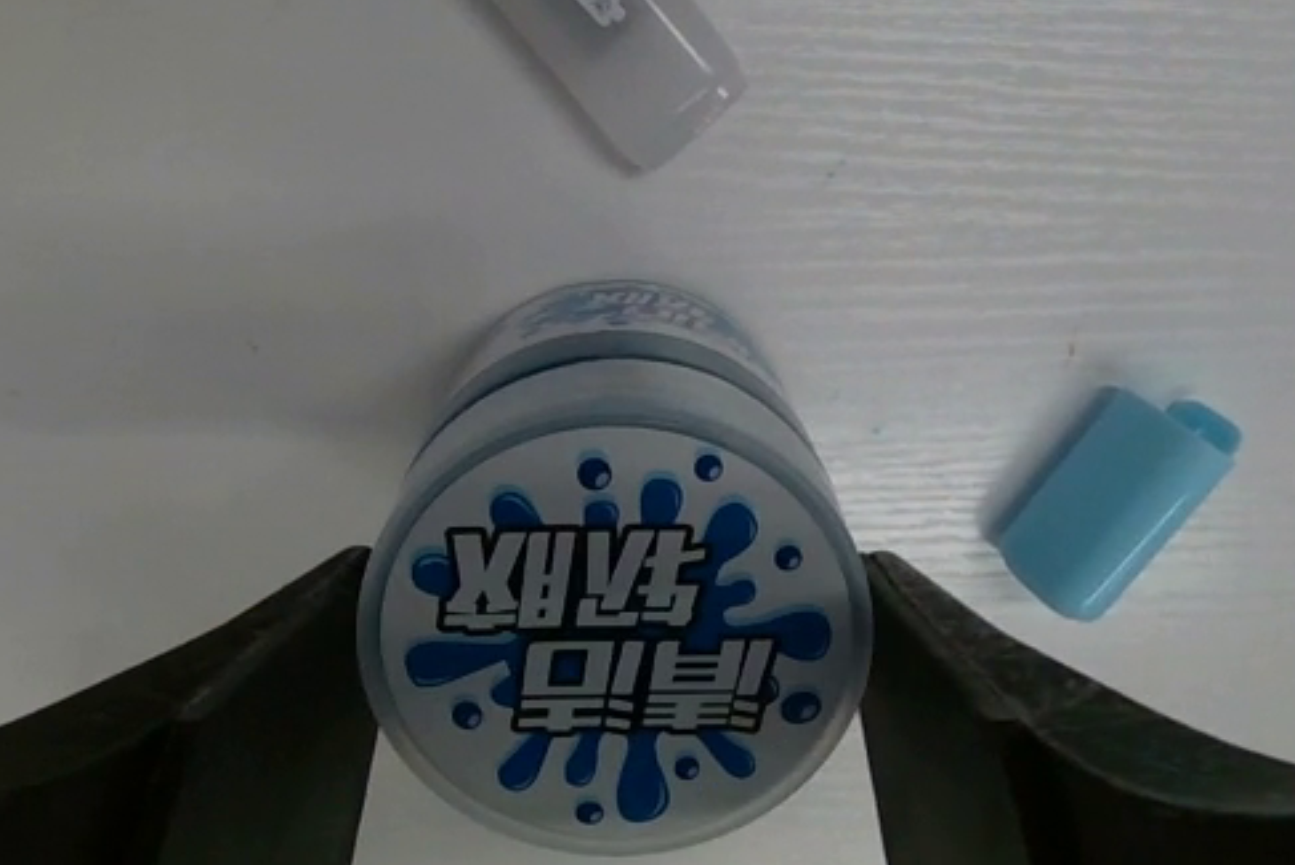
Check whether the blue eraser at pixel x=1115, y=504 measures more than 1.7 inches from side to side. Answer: No.
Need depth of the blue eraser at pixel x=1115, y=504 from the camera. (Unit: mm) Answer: 183
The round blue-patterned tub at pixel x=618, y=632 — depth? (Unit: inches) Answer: 5.0
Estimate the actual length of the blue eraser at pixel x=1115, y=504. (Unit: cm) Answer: 4.4
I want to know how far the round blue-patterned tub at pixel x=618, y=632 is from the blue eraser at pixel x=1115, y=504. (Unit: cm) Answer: 10.4
